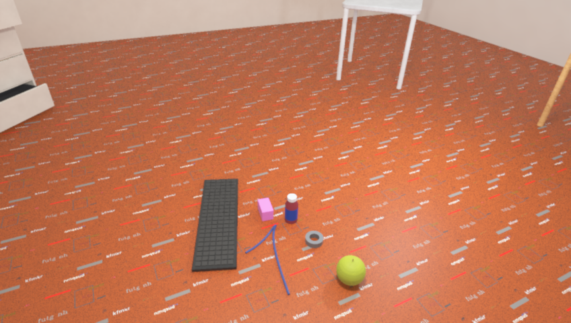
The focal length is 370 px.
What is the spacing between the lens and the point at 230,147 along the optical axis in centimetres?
164.3

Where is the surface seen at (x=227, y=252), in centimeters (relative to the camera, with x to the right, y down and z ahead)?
(-17.8, 27.6, 111.4)

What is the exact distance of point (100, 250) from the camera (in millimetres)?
1128

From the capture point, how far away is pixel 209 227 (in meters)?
1.20

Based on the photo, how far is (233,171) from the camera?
1490 millimetres

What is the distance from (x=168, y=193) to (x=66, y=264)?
399mm

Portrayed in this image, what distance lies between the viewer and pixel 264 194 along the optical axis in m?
1.37

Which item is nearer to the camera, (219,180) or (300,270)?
(300,270)

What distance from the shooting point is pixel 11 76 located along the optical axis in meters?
1.75

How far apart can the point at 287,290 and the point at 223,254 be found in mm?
226

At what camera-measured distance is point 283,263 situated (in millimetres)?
1105

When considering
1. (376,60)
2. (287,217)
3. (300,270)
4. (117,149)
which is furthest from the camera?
(376,60)

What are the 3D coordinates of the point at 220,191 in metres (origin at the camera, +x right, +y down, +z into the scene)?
(-0.242, 0.112, 1.359)

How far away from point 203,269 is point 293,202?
34.7 cm

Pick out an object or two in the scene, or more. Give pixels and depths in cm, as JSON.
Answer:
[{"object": "block", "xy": [265, 209], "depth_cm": 124.1}, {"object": "keyboard", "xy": [217, 227], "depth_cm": 120.1}, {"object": "bottle", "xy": [291, 209], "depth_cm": 120.8}]

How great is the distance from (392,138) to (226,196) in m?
0.87

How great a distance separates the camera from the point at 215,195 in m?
1.34

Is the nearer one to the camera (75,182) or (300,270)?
(300,270)
